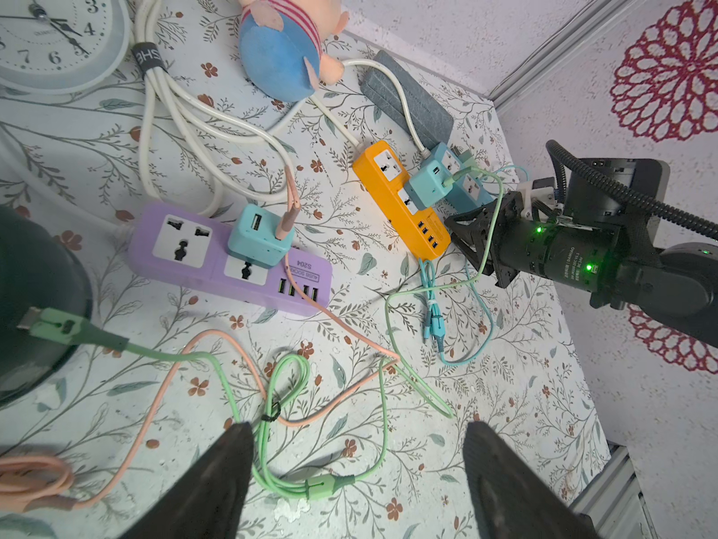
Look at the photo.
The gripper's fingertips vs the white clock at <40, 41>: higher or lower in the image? Lower
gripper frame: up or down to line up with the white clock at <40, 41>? Up
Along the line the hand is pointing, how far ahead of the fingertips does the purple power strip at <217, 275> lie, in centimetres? 14.2 cm
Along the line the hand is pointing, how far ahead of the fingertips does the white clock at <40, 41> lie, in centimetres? 17.2 cm
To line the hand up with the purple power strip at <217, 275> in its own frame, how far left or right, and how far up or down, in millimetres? 114 mm left; 22 mm down
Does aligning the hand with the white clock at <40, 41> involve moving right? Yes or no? No
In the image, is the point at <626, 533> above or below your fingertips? Below
